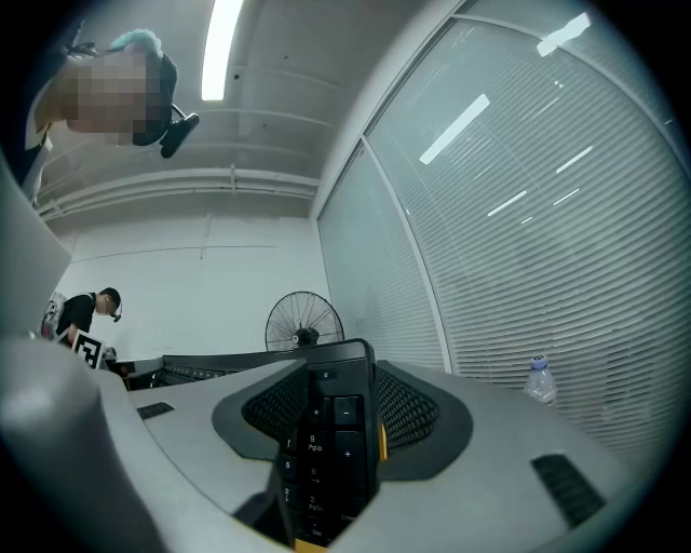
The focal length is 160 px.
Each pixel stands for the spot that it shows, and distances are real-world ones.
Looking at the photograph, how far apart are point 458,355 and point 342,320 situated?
100.8cm

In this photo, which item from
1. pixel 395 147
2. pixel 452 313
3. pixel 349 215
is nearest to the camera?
pixel 452 313

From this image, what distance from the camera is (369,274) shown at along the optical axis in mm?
1084

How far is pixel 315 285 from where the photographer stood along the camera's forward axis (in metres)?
1.733

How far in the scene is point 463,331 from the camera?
548 millimetres

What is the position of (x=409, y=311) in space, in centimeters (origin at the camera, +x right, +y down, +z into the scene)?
(33.0, 17.9, 80.1)

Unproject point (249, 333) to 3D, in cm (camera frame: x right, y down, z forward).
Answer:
(-86.3, 50.7, 130.6)

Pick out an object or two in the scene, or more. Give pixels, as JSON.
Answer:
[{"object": "number-pad keys", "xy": [323, 455]}]

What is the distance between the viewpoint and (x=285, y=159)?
1.819 metres

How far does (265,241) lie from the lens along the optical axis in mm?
1715

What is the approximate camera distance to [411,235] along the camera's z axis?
76.9 centimetres

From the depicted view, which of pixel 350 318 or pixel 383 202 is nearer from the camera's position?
pixel 383 202

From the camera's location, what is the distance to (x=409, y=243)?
0.789m

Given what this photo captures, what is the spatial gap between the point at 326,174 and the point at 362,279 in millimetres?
1222

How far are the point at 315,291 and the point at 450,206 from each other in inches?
56.06

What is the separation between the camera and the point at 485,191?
17.49 inches

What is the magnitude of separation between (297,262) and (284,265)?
0.146 metres

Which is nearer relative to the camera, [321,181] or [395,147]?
[395,147]
